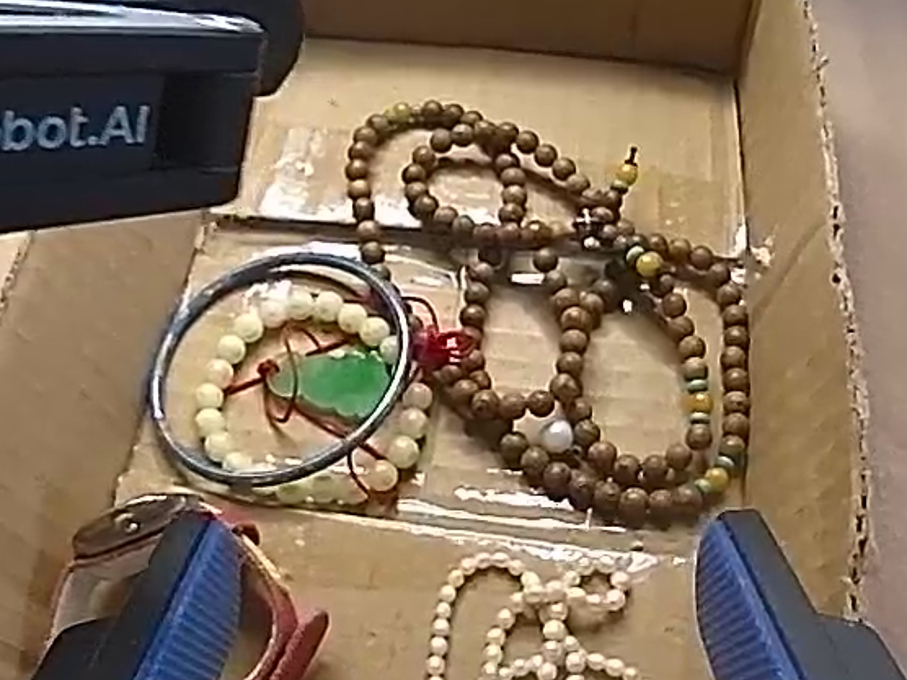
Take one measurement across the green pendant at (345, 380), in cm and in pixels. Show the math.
Actual size ~ 2.7 cm
Edges: (288, 362), (385, 394)
Size in pixels = sqrt((385 - 288)**2 + (394 - 362)**2) = 102 px
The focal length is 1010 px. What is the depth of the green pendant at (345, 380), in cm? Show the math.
Distance = focal length * actual size / size in pixels = 1010 * 2.7 / 102 = 26.7 cm
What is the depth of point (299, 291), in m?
0.269
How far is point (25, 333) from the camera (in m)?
0.209
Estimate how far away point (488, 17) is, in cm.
31.4
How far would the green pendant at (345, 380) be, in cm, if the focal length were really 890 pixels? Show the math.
Distance = focal length * actual size / size in pixels = 890 * 2.7 / 102 = 23.6 cm
